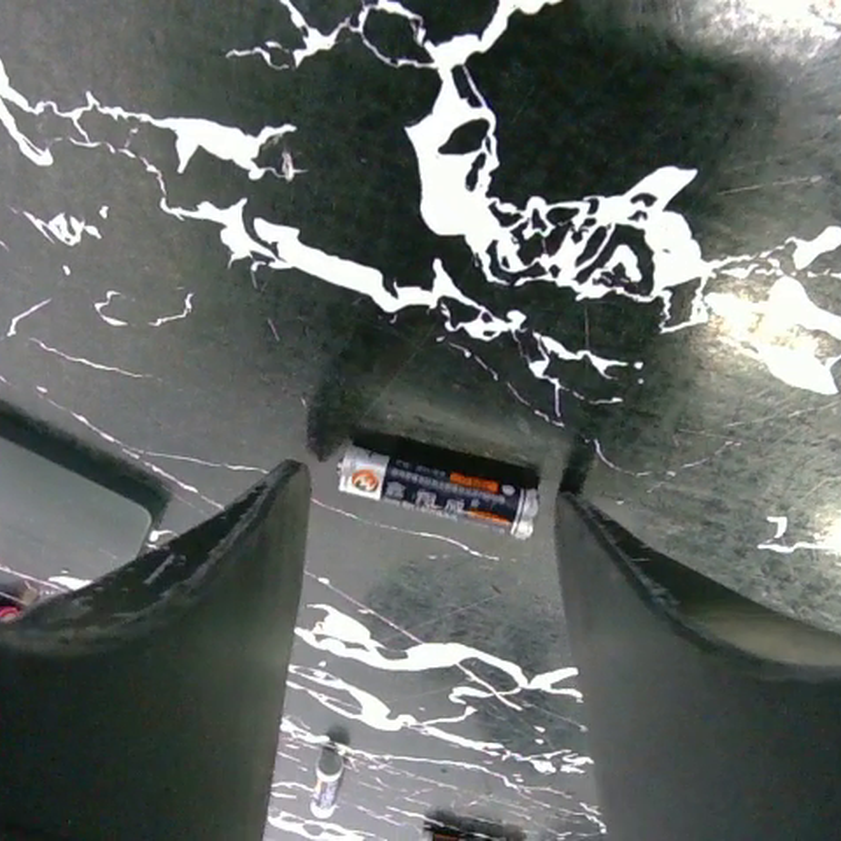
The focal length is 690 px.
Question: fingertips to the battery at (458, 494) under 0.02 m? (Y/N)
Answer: Y.

